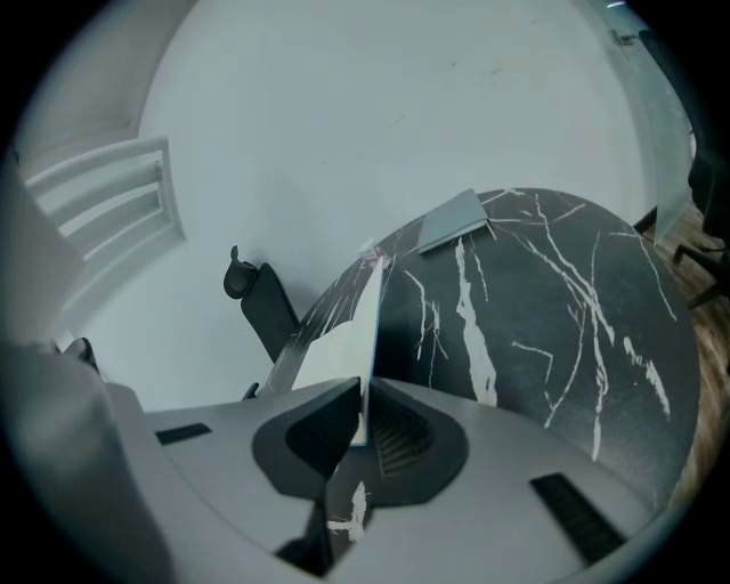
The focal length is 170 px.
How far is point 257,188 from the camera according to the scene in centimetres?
59.8

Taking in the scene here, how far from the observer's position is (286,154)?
1.661 feet

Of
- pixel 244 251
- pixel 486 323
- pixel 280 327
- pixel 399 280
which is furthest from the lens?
pixel 244 251

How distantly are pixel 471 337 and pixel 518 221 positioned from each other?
0.206m

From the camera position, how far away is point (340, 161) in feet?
1.668

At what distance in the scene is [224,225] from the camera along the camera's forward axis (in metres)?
0.726

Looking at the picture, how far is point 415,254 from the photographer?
1.199 feet

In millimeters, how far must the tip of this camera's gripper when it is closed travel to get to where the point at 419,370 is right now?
93

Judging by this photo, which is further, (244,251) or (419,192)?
(244,251)

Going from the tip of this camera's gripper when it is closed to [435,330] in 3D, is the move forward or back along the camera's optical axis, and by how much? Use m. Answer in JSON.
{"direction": "forward", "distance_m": 0.085}

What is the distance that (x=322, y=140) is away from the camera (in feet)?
1.542

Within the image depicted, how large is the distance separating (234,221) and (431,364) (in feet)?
3.326

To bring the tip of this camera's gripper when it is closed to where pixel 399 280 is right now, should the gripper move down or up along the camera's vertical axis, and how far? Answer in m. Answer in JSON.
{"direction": "up", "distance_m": 0.075}

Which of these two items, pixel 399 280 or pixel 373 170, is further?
pixel 373 170

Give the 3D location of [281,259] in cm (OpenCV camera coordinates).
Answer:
(-42.9, -15.7, 79.1)

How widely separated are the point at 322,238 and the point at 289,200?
0.212 metres

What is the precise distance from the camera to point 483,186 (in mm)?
459

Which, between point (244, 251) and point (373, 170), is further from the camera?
point (244, 251)

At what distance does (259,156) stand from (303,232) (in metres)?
0.370

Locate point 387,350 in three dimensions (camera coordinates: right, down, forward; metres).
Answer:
(0.026, 0.080, 0.222)

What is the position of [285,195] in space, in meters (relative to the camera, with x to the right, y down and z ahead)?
(-0.333, -0.388, 0.605)

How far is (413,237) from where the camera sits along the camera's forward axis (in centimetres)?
44.5

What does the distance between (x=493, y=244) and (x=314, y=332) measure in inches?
17.42

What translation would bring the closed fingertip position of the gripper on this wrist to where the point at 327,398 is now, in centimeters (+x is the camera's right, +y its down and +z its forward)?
(-1.2, -0.1, -3.3)

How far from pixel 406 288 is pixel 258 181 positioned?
0.753 m

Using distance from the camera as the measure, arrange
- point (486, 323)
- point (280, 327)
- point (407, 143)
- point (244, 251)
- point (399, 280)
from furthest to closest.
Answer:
point (244, 251) → point (280, 327) → point (407, 143) → point (399, 280) → point (486, 323)

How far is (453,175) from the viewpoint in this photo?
47.0 centimetres
